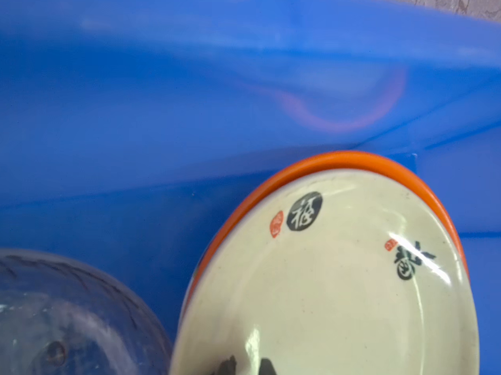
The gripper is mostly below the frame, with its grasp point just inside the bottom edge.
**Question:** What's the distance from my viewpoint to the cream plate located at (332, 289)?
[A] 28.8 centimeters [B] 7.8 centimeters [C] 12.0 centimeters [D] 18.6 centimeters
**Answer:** [C]

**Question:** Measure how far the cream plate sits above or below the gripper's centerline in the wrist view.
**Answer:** Up by 0.8 centimeters

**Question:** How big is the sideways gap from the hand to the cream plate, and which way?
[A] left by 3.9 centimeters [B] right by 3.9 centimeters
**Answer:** [B]

